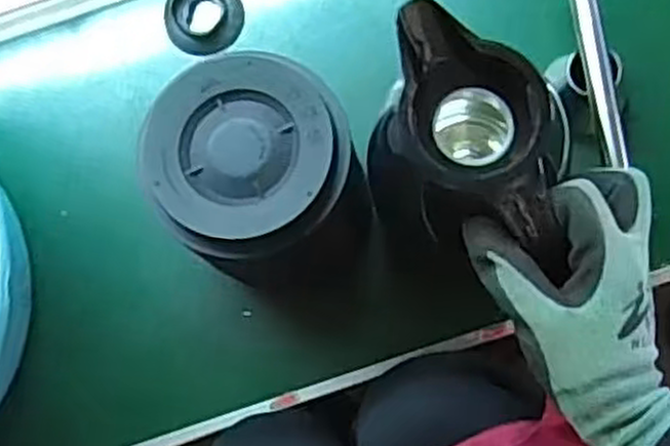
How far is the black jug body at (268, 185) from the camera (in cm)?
53.4
